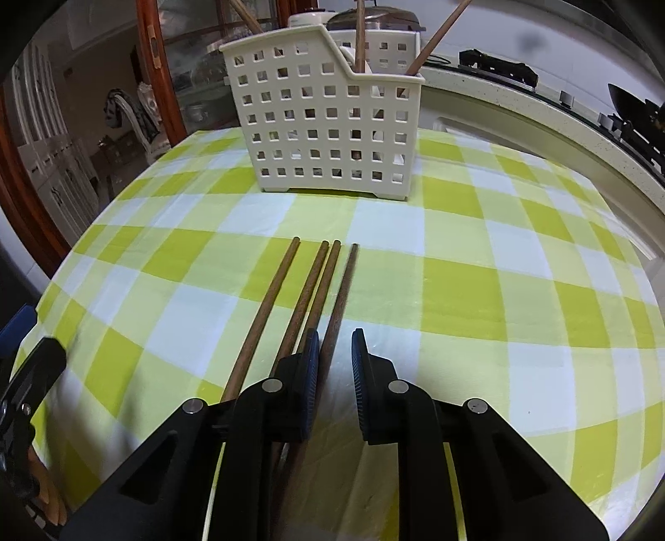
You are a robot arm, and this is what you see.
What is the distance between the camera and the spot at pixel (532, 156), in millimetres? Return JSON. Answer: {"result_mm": 292}
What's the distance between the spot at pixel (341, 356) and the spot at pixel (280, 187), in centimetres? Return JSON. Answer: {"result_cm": 16.6}
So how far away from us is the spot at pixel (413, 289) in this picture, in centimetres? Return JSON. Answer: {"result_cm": 15.3}
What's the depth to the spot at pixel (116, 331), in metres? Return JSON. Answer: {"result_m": 0.145}
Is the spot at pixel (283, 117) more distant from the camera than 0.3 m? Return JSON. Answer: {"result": false}
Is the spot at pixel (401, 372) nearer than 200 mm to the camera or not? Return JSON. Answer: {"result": true}
